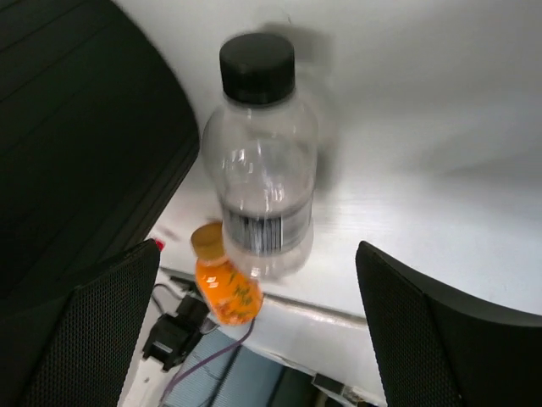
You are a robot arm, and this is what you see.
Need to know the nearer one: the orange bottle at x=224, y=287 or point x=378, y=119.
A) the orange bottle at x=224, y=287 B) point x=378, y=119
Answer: B) point x=378, y=119
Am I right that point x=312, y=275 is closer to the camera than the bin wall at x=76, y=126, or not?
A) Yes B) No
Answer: B) No
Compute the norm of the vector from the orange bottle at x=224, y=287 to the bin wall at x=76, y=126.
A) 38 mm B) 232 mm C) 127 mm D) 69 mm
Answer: B) 232 mm
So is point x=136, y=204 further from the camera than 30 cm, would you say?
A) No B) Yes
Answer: A) No
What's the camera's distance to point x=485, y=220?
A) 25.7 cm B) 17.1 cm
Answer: B) 17.1 cm
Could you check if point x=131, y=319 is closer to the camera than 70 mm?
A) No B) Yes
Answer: A) No
